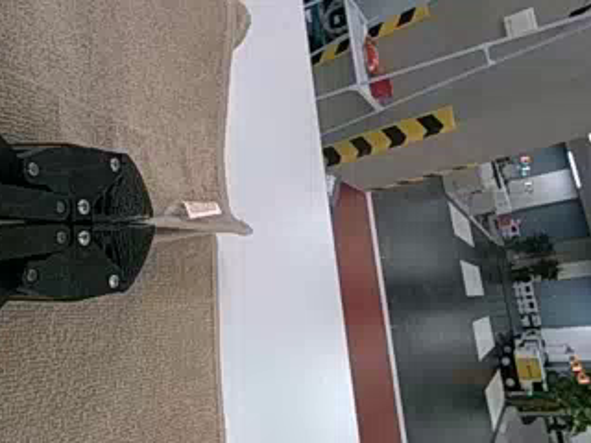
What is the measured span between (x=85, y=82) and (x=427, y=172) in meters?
2.65

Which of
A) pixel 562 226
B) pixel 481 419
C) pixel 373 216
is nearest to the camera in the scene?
pixel 373 216

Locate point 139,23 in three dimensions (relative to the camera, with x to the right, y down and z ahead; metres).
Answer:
(-0.105, -0.133, 0.265)

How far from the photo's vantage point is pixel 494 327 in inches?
312.00

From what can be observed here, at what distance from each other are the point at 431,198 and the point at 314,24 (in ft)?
11.56

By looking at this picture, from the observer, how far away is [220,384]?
271 mm

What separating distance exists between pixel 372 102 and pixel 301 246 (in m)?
1.77

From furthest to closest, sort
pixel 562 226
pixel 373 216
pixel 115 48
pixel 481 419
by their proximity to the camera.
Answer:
pixel 562 226
pixel 481 419
pixel 373 216
pixel 115 48

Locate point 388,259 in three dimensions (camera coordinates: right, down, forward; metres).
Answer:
(0.765, 0.311, 3.316)

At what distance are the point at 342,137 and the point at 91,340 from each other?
2161 mm

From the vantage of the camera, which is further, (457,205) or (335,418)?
(457,205)

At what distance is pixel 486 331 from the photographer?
7.08 meters

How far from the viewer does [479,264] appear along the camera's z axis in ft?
26.62

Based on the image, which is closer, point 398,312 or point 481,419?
point 398,312

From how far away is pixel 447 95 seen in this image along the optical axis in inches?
77.97

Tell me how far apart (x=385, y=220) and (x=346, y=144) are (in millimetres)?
1330

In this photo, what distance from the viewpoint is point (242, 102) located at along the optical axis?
0.38 m

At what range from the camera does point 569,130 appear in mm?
2214

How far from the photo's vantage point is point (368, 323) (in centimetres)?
266.3

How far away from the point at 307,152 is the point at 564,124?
2225 mm

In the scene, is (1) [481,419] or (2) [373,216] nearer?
(2) [373,216]

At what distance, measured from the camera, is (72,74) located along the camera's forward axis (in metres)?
0.22

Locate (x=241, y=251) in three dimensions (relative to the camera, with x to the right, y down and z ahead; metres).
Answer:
(-0.045, 0.025, 0.328)
